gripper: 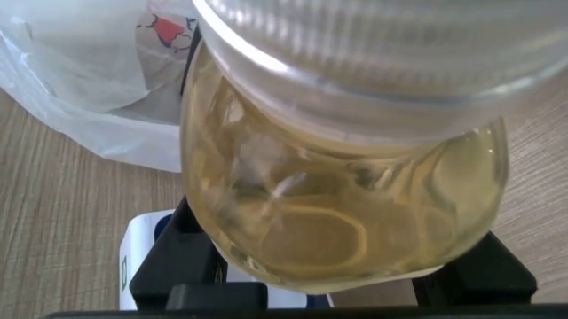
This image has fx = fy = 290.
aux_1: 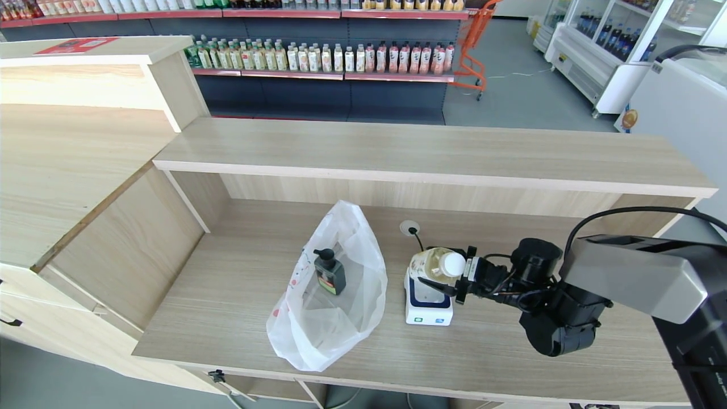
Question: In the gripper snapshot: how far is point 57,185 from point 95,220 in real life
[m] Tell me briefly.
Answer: They're about 0.036 m apart.

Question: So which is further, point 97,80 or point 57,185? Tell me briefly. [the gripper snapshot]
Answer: That's point 97,80.

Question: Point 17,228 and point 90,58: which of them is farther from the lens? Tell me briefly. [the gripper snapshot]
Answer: Point 90,58 is the more distant one.

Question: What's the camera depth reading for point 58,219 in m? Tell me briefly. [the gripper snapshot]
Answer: The camera is 0.184 m from point 58,219.

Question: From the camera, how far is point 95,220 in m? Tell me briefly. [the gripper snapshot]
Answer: It's about 0.193 m away.

